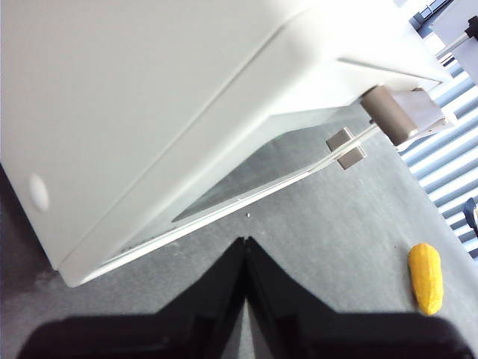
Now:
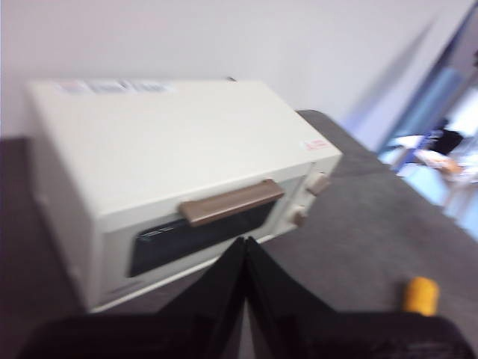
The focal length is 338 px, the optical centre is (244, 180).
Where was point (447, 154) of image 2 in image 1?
hidden
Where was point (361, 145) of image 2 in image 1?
hidden
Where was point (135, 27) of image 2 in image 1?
out of view
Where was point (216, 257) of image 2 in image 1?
[251, 196]
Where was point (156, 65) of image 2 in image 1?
out of view
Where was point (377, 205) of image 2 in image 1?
[369, 155]
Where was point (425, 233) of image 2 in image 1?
[405, 193]
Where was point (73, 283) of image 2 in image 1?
[26, 216]
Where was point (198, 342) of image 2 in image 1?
on the gripper
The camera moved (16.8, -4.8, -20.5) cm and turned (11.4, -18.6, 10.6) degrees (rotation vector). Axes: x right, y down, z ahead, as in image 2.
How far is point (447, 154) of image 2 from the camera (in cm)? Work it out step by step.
In image 1: hidden, so can't triangulate
Depth by eye ≈ 190.5 cm
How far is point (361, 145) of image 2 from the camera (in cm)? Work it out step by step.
In image 1: hidden, so can't triangulate
Depth by eye ≈ 103.4 cm
